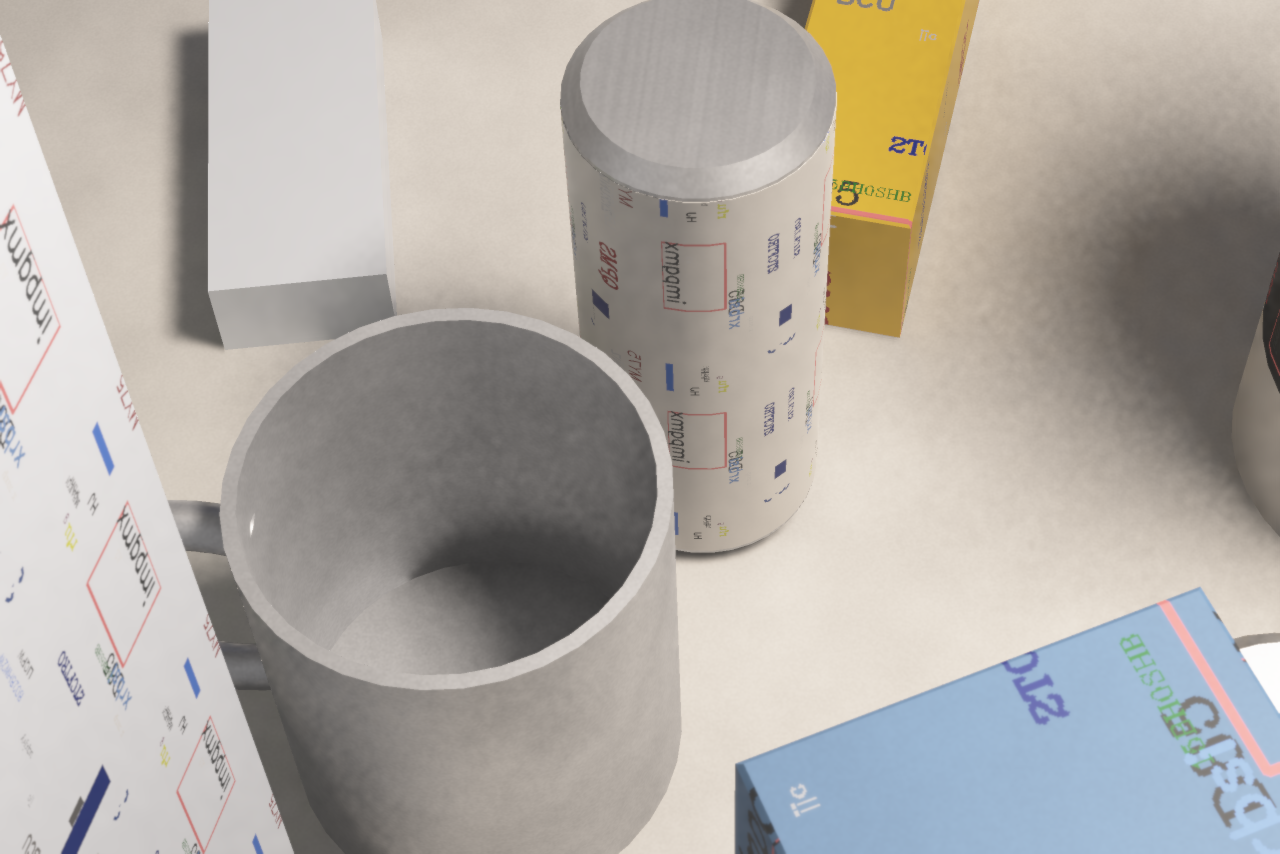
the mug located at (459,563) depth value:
54.7 centimeters
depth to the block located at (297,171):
59.0 centimeters
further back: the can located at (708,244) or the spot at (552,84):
The spot at (552,84)
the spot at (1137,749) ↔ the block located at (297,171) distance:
35.3 centimeters
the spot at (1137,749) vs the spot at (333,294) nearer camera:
The spot at (1137,749)
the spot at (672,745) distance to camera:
51.0 centimeters
